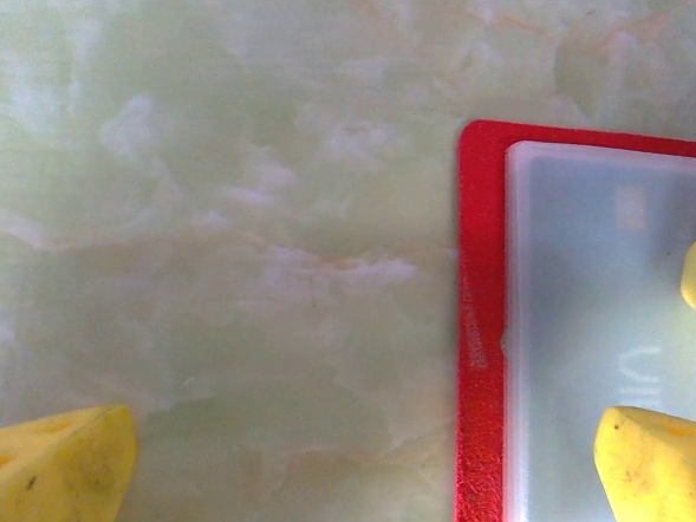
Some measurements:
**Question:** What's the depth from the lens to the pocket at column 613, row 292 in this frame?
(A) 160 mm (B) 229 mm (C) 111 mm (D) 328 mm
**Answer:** (C)

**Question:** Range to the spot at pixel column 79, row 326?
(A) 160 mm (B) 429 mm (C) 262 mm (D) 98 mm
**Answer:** (D)

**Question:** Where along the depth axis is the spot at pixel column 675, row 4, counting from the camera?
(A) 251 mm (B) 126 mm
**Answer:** (B)

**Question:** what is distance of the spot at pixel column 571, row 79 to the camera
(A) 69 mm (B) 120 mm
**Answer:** (B)

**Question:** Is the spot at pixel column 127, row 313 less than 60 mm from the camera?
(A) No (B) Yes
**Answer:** (A)

